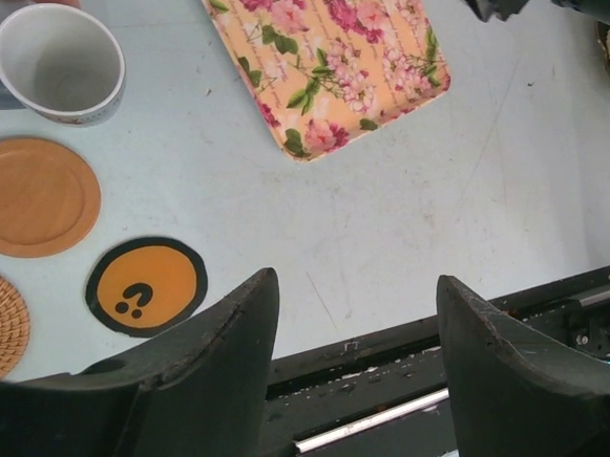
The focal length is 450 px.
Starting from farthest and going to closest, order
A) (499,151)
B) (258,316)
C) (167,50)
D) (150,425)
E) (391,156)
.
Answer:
1. (499,151)
2. (391,156)
3. (167,50)
4. (258,316)
5. (150,425)

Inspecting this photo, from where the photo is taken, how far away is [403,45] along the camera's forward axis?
0.47m

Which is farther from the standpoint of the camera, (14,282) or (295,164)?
(295,164)

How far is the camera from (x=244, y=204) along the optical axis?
0.42m

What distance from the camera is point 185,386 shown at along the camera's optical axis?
0.246 feet

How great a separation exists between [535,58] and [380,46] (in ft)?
0.74

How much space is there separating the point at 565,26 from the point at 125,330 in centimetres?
62.3

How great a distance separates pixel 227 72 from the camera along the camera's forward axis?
0.41 meters

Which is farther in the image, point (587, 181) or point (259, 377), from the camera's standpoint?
point (587, 181)

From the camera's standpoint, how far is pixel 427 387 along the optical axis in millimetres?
473

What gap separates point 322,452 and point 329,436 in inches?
0.61

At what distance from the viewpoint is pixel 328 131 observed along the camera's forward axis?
44.2 centimetres

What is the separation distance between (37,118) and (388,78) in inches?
12.35

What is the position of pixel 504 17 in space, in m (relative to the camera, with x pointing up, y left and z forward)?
(0.163, -0.153, 0.330)

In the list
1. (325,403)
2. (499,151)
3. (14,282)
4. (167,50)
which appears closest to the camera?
(14,282)

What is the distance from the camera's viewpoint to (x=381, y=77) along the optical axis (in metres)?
0.46

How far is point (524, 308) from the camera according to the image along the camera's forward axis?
52.6 centimetres

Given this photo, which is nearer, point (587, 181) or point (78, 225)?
point (78, 225)

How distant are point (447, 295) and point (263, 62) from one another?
351 millimetres

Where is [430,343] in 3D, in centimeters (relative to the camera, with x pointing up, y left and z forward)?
(-12.6, -13.8, 48.0)

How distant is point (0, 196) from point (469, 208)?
433 millimetres

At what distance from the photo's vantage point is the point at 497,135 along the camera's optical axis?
51.4 centimetres

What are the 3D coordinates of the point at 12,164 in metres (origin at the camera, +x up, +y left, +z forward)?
(0.047, 0.213, 0.358)
